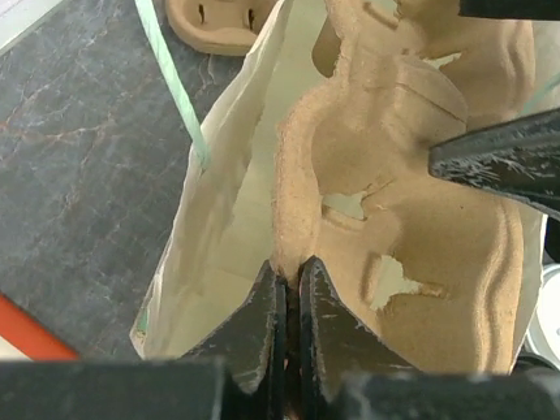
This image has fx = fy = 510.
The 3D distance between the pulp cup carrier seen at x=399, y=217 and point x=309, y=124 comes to 6.9 centimeters.
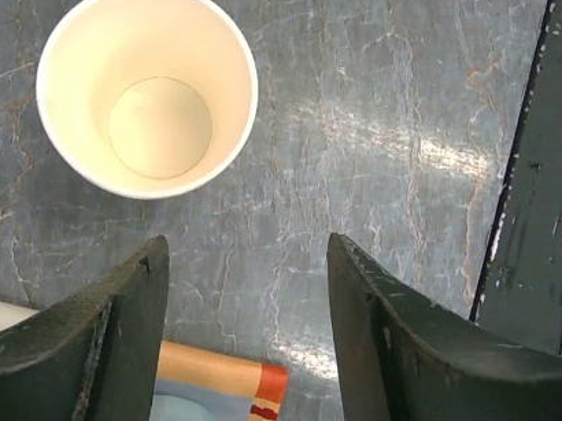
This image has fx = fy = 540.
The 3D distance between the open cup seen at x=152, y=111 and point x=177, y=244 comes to 8.1 centimeters.
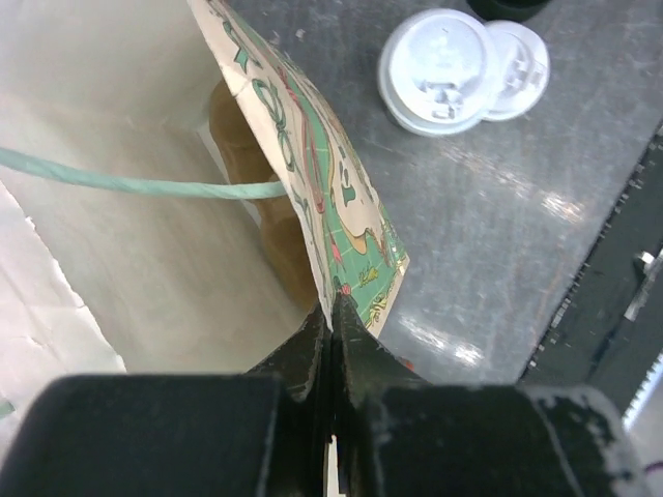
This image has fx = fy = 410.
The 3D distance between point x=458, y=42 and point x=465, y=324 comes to 26.3 centimeters.
